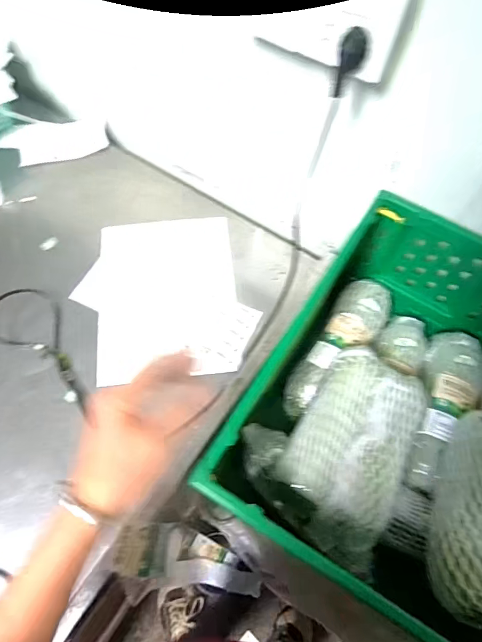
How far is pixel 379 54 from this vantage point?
1.223 feet

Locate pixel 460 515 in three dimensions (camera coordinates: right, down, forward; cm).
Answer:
(22.1, 19.6, 40.4)

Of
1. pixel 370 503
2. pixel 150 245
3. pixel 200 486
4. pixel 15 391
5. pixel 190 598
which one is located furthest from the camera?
pixel 190 598

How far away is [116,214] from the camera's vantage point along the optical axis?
71.4 centimetres

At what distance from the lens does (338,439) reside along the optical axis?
435 mm

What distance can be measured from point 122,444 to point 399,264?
1.504 ft

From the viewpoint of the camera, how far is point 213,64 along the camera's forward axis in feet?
2.452

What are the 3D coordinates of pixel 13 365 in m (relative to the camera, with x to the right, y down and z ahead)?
(-0.332, 0.065, 0.586)

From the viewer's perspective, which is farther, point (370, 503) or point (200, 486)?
point (370, 503)

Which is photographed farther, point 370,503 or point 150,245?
point 150,245

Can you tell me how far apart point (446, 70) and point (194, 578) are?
1.183 meters

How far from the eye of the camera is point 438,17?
376mm

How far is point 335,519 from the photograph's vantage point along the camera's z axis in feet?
1.343

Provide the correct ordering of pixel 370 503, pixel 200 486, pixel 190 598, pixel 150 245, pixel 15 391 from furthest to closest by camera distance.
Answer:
pixel 190 598 > pixel 150 245 > pixel 15 391 > pixel 370 503 > pixel 200 486

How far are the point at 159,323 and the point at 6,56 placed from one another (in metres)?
0.597

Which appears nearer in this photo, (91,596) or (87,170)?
(91,596)

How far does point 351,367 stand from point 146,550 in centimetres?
31.9

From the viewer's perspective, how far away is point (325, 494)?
41.0 cm

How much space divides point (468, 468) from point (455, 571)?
0.340 ft

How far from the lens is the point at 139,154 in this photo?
2.513ft

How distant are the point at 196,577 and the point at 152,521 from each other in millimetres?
725

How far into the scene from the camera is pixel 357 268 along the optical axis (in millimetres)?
606

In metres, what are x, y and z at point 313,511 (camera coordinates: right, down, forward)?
(0.074, 0.196, 0.410)
